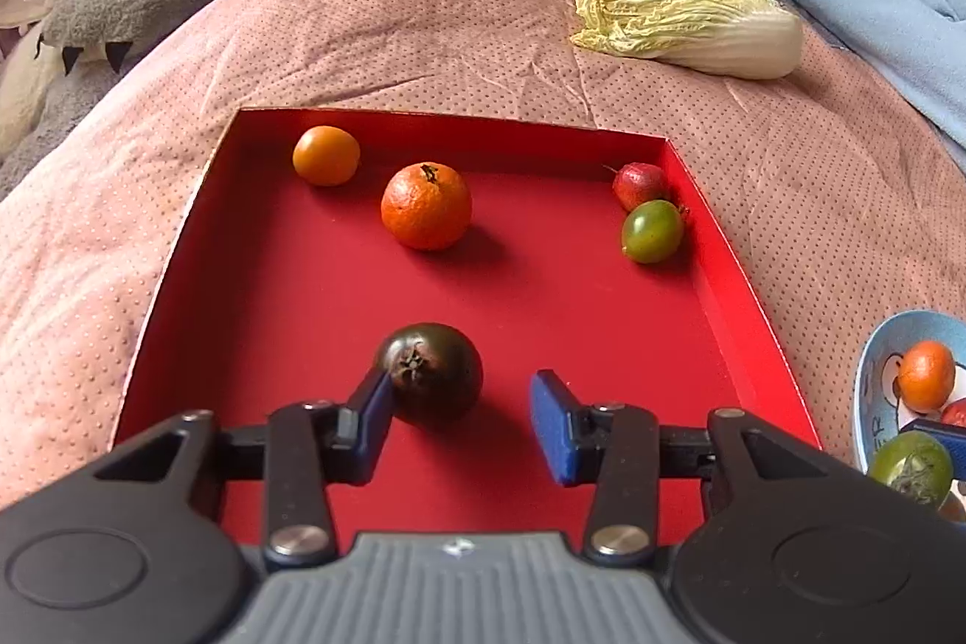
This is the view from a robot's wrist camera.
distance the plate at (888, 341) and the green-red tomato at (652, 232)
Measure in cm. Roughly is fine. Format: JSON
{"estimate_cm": 15}
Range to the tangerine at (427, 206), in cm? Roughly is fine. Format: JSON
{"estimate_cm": 23}
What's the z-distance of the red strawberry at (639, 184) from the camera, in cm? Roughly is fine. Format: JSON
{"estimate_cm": 27}
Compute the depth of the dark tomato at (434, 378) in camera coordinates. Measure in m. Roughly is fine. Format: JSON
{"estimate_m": 0.15}
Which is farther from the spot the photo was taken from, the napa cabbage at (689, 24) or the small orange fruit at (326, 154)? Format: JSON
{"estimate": "napa cabbage"}
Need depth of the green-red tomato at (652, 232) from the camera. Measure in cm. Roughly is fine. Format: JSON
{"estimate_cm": 25}
